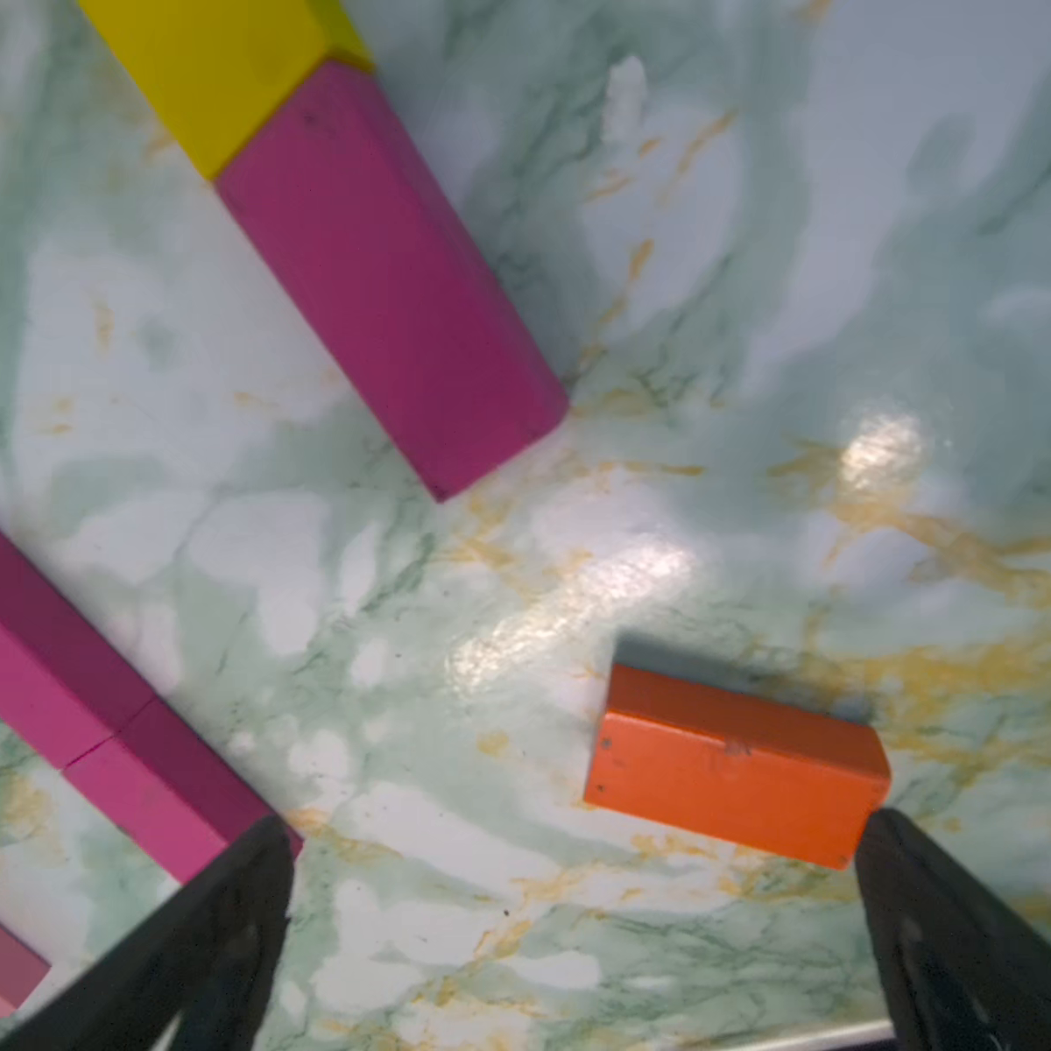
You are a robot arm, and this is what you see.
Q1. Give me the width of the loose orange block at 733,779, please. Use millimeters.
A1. About 31 mm, judging by the image.

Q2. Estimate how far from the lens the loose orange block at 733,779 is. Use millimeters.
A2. Depth: 125 mm.

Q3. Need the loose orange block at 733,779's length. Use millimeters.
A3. It measures roughly 60 mm.

